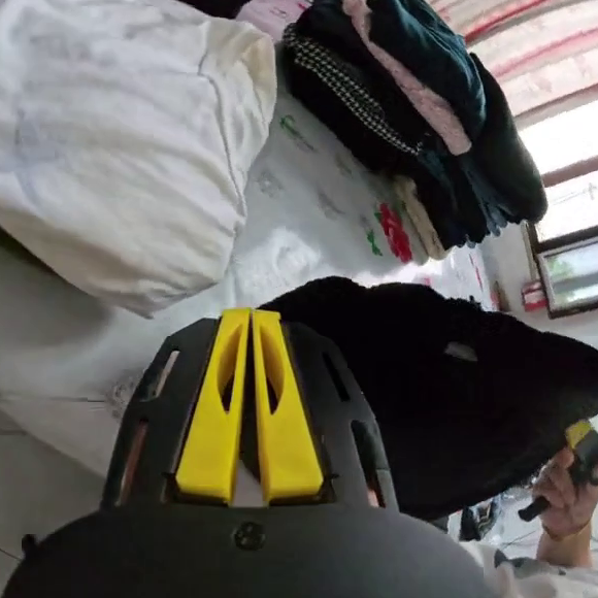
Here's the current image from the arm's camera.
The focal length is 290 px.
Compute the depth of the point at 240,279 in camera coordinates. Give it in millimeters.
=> 328mm
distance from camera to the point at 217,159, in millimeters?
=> 178mm
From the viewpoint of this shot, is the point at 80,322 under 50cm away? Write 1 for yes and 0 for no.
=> 1
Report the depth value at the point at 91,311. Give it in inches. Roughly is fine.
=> 8in
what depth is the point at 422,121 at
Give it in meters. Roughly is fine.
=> 0.52m
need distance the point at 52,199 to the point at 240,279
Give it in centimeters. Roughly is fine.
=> 24cm
